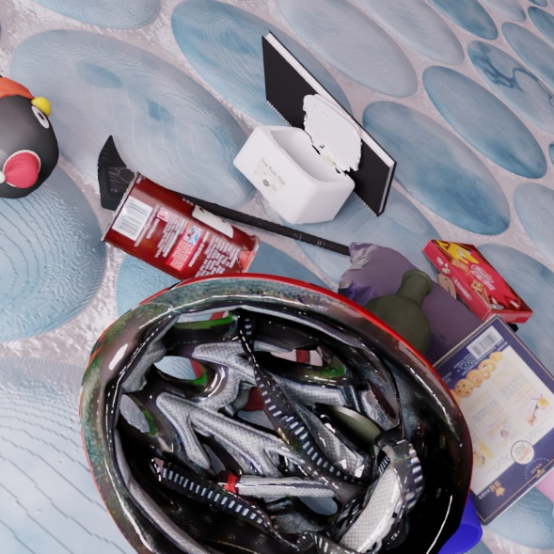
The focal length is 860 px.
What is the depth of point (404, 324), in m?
0.730
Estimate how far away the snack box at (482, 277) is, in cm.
107.0
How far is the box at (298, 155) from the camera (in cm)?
93.6
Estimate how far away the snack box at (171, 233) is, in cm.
76.4
